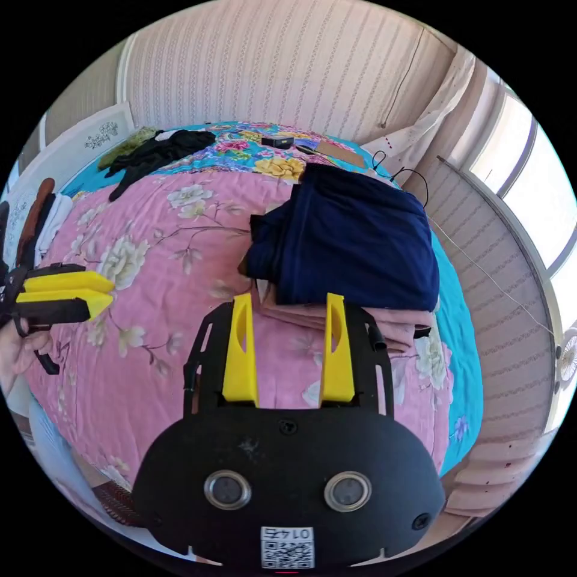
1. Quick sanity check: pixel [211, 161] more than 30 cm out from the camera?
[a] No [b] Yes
b
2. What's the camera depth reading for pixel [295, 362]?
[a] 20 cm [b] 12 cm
a
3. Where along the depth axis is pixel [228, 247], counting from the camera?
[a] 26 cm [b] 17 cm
a
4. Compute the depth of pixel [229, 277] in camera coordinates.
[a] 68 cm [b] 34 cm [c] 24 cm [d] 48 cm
c
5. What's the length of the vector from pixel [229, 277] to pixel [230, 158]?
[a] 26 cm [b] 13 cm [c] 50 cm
c
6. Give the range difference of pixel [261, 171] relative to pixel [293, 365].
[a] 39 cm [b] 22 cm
b
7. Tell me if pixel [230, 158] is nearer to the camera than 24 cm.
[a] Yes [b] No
b
